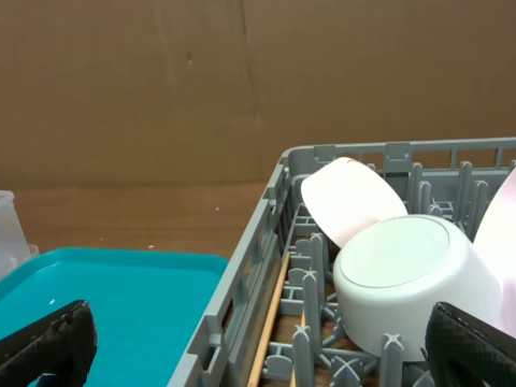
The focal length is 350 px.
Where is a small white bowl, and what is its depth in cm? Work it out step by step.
Pixel: (409, 264)
Endpoints: (343, 321), (474, 252)
Apparent size = √((474 - 343)² + (321 - 252)²) = 148 px
Real size ≈ 10.1 cm
Distance = focal length × real size / apparent size = 350 × 10.1 / 148 = 23.9 cm
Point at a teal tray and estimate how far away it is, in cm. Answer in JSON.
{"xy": [146, 290], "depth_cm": 39.9}
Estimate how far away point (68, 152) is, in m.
0.712
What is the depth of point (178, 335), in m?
0.333
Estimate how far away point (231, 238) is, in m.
0.487
